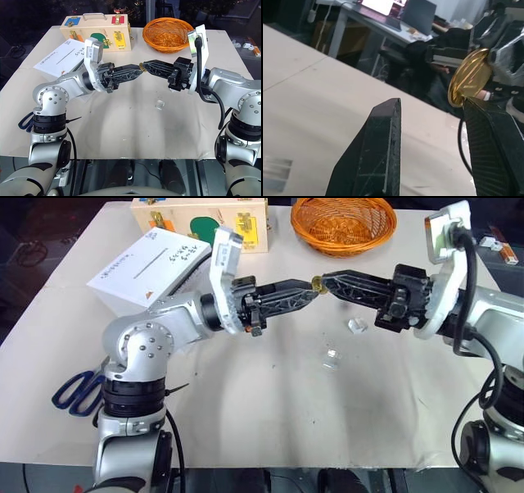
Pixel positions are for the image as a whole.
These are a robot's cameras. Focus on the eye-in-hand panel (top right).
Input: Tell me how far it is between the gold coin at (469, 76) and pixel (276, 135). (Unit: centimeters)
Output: approximately 30.5 centimeters
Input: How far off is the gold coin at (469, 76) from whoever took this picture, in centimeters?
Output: approximately 9.7 centimeters
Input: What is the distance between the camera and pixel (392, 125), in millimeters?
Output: approximately 75 millimeters
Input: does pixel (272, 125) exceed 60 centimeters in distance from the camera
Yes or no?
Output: no
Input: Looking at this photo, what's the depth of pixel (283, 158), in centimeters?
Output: approximately 29.4 centimeters
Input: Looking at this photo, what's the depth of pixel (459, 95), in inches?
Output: approximately 3.8 inches
